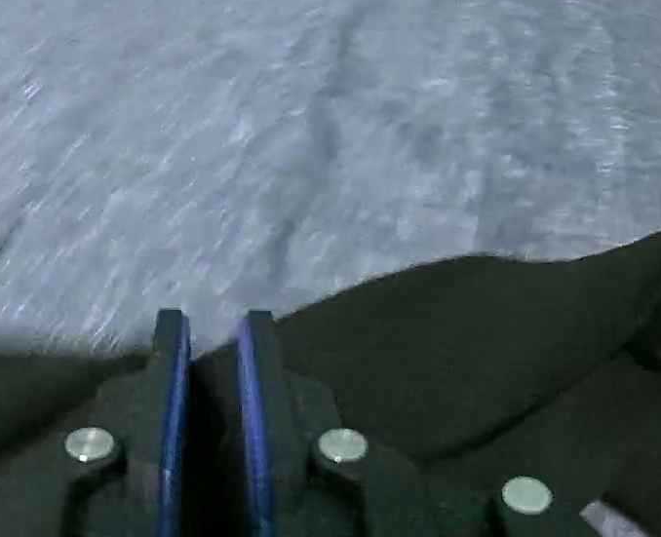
<question>So how far away from us is the spot at pixel (x=107, y=208) in this picture?</question>
<answer>297 mm</answer>
<question>Depth estimate for the spot at pixel (x=415, y=393), please.</question>
<answer>222 mm</answer>
<question>Depth difference? the spot at pixel (x=316, y=181) vs. the spot at pixel (x=566, y=402).</question>
<answer>94 mm</answer>
<question>Can you tell how far the spot at pixel (x=122, y=201) is from the camera?</question>
<answer>300 mm</answer>
<question>How far would I have to move to get from the spot at pixel (x=107, y=208) to the spot at pixel (x=235, y=220) in a straight line?</question>
<answer>68 mm</answer>
<question>Quick one: depth of the spot at pixel (x=221, y=196)?</question>
<answer>309 mm</answer>
<question>Guess how far the spot at pixel (x=235, y=220) is from the lens.</question>
<answer>303 mm</answer>
